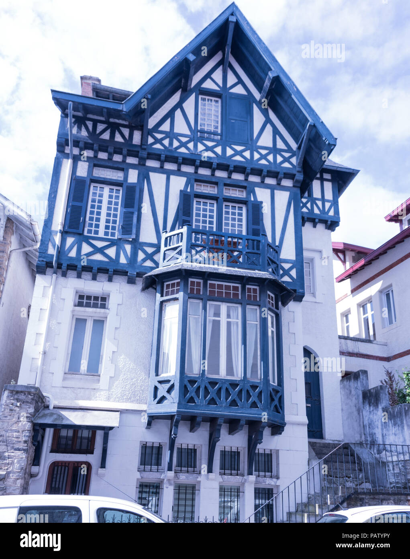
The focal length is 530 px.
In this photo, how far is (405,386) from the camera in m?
15.9

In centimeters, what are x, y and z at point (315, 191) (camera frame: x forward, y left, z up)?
(1809, -376, 301)

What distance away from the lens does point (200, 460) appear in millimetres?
12875

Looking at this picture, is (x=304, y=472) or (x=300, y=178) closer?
(x=304, y=472)

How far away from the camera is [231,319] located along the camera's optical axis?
13.5m

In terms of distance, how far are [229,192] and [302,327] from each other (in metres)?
4.69

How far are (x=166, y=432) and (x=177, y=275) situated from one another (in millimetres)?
3880

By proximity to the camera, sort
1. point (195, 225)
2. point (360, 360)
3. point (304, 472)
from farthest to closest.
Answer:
point (360, 360), point (195, 225), point (304, 472)

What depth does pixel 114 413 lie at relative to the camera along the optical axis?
12508 mm

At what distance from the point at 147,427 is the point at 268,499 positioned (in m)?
3.47

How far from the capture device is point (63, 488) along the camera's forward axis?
1214 centimetres

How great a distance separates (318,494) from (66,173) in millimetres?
10756

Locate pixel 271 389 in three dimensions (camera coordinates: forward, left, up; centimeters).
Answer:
(1301, -163, -269)

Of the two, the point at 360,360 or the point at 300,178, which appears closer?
the point at 300,178

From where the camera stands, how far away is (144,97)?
14695 millimetres

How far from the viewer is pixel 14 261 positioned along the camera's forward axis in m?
15.3

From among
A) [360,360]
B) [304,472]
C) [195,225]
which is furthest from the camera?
[360,360]

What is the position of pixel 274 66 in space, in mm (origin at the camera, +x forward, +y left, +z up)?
(15633, -2041, 6272)

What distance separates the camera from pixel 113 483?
12.2 m

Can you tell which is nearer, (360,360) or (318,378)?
(318,378)

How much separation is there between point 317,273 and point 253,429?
21.2ft

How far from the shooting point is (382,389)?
14.2 meters

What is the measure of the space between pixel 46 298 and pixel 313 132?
351 inches
